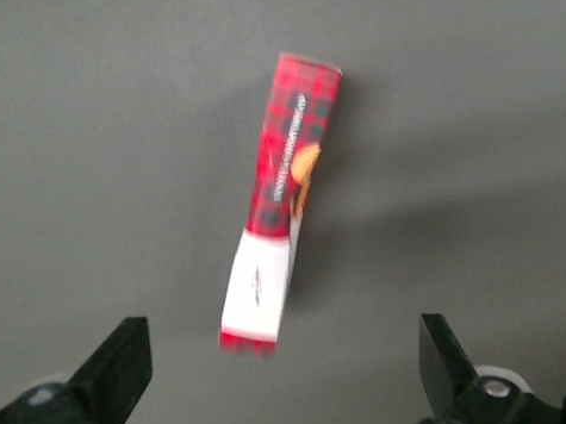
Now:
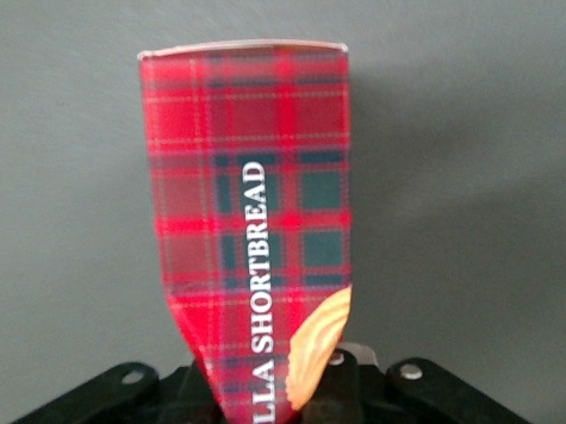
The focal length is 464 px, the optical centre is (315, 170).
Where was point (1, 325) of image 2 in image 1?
[121, 186]
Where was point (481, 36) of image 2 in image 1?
[413, 52]
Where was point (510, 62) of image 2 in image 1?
[426, 67]
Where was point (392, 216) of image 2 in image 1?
[355, 144]
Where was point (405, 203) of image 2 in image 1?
[363, 137]
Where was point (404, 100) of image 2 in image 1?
[369, 81]
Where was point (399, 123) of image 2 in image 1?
[365, 93]
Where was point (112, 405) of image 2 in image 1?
on the gripper
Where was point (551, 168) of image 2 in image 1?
[442, 127]
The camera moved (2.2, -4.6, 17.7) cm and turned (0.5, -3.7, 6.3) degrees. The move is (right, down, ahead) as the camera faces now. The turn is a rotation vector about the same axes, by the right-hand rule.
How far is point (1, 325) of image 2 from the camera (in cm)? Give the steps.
Match in image 1: (121, 186)
Lens distortion: small
With the camera's turn undone = (121, 186) rotated by (-0.5, 3.7, -6.3) degrees = (158, 209)
Shift in x = 158 − 1 = 157 px
Pixels from centre = 158 − 315 = -157 px
Depth = (focal length × move right − pixels from centre × move ahead) ÷ shift = (464 × 2.2 − (-157) × 17.7) ÷ 157 = (1020.8 − (-2778.9)) ÷ 157 = 3799.7 ÷ 157 = 24.2 cm
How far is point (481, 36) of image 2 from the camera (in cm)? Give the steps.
Match in image 1: (413, 52)
Lens distortion: small
With the camera's turn undone = (413, 52) rotated by (-0.5, 3.7, -6.3) degrees = (431, 43)
Shift in x = 431 − 481 = -50 px
Pixels from centre = 431 − 315 = 116 px
Depth = (focal length × move right − pixels from centre × move ahead) ÷ shift = (464 × 2.2 − 116 × 17.7) ÷ (-50) = (1020.8 − 2053.2) ÷ (-50) = -1032.4 ÷ (-50) = 20.6 cm
